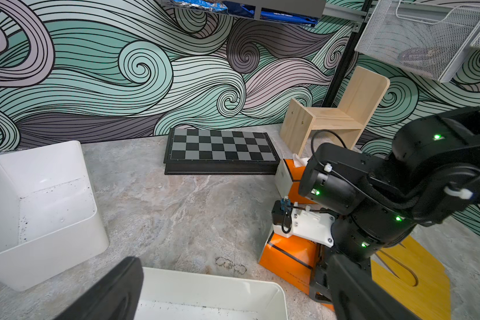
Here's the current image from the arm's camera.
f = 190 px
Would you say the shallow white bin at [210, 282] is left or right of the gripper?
Left.

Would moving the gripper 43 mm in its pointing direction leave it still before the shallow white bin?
Yes.

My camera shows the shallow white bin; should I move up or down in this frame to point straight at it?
Down.

